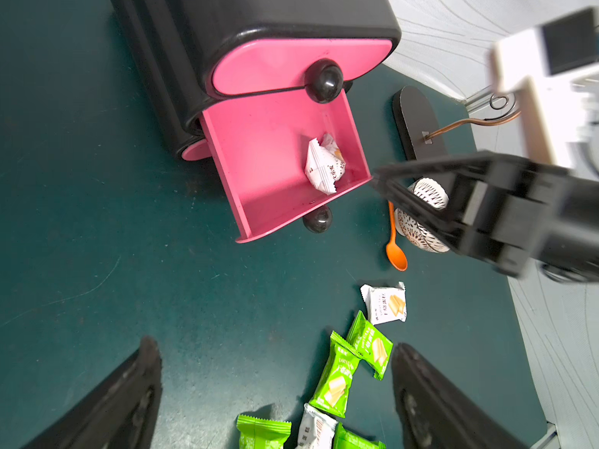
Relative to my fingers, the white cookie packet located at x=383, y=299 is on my right.
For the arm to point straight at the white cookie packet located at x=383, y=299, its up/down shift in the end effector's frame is 18.4 centimeters down.
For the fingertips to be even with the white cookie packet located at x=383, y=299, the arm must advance 21.6 centimeters.
